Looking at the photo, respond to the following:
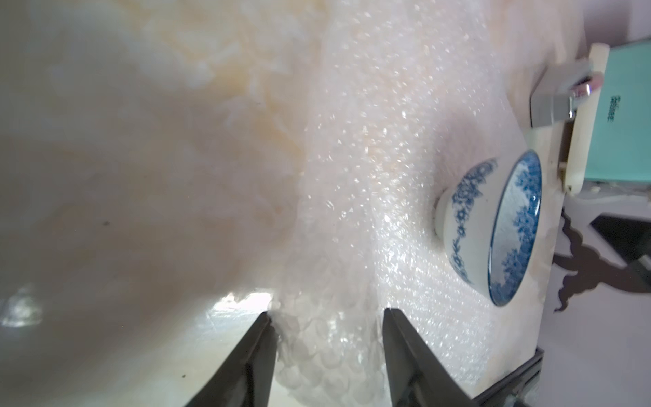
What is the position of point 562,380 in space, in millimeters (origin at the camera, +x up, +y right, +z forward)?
(-397, 568, 550)

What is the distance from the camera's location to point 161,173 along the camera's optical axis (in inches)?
3.49

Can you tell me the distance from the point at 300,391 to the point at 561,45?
0.602m

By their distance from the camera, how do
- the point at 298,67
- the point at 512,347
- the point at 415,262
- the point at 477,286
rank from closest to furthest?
the point at 298,67
the point at 477,286
the point at 415,262
the point at 512,347

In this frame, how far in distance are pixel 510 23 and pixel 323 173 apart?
0.304 metres

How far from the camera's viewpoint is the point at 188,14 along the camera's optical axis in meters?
0.086

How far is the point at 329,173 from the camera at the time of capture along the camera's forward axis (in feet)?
0.429

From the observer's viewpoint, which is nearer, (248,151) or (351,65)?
(248,151)

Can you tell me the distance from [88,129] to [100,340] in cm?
7.0

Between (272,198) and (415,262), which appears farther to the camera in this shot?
(415,262)

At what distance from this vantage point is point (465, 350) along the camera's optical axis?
277mm

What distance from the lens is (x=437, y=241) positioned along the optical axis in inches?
8.29

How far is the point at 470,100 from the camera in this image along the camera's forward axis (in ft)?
0.710

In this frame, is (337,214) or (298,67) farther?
(337,214)

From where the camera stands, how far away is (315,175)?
0.127m

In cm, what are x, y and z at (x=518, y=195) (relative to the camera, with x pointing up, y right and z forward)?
(0.6, 16.8, 19.7)

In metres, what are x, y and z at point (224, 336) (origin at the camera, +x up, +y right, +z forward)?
(-0.059, -0.048, 0.111)

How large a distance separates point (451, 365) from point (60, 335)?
319 mm

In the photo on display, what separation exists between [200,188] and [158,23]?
0.057 m

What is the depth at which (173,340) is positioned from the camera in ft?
0.325

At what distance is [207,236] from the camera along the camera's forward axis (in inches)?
3.98

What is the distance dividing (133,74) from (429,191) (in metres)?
0.193

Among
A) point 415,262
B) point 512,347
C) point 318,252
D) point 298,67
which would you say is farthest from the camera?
point 512,347
